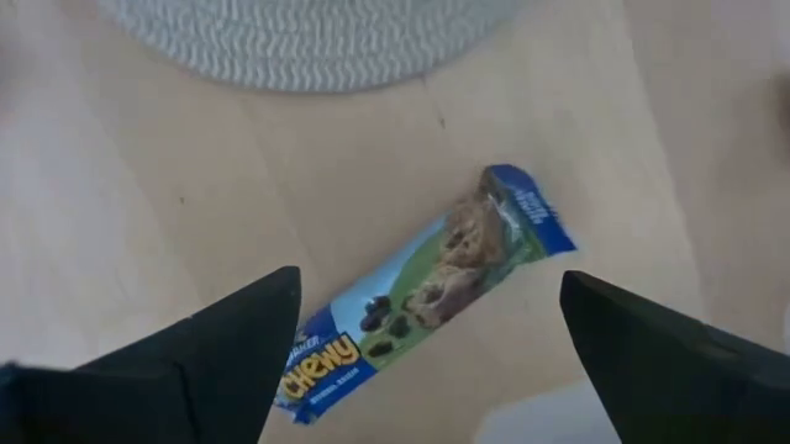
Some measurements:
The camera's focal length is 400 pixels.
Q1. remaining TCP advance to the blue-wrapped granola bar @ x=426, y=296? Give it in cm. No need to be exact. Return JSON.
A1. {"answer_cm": 3}

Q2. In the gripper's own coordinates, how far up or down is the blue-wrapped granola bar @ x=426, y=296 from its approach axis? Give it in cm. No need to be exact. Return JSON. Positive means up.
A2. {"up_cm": -2}

